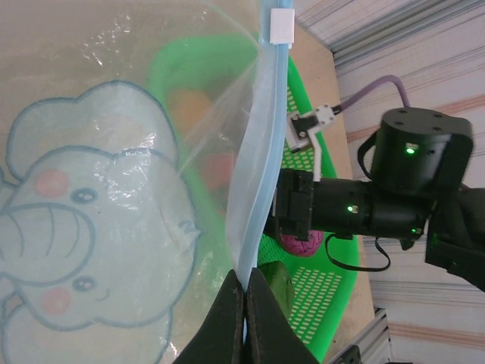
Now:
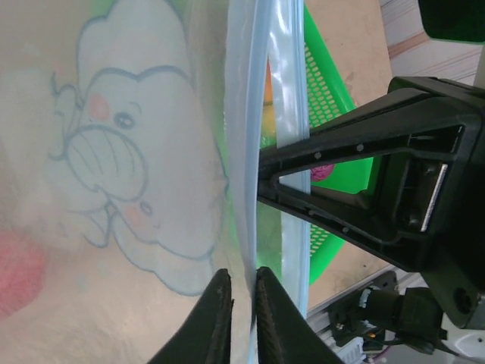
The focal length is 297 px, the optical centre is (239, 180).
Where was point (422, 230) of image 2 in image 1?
moved
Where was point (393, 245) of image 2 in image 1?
on the gripper
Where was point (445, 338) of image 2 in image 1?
out of view
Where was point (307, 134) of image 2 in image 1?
moved
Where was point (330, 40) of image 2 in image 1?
hidden
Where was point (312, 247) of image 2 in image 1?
[309, 327]
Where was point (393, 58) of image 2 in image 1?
[348, 143]
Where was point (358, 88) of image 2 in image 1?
hidden
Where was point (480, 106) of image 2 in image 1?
on the gripper
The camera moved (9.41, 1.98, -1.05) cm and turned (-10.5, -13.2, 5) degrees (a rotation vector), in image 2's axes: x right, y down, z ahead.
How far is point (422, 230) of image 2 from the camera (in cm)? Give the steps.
Match in image 1: it moved, so can't triangulate
Depth ≈ 10.9 cm
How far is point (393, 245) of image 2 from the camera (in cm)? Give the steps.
Match in image 1: it moves with the camera, so can't triangulate
Depth ≈ 11.8 cm
